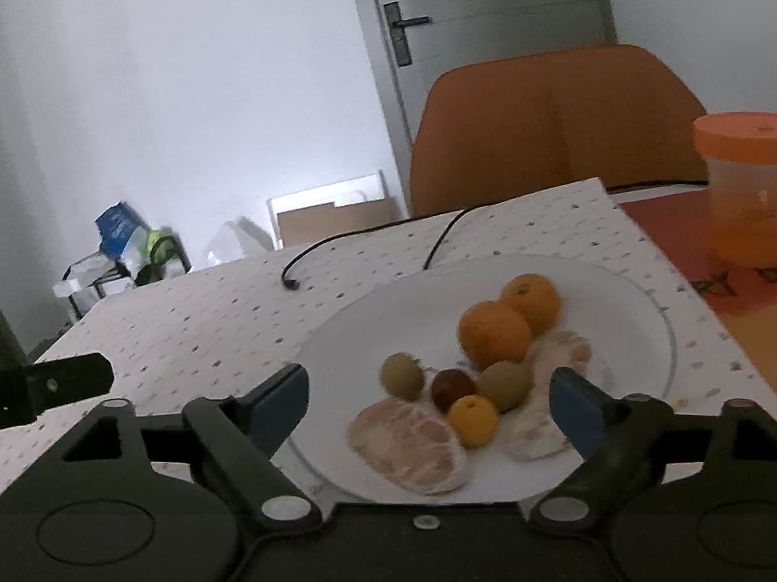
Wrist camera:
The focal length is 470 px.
[INFO] closer to camera (the white plate at <621, 309> vs the small yellow-orange fruit at <472, 420>): The small yellow-orange fruit
[INFO] closer to camera (the orange-lidded jar at <752, 189> vs the dark red fruit at <452, 388>): The dark red fruit
[INFO] distance the white plate at <621, 309> to the small yellow-orange fruit at <472, 420>: 11 cm
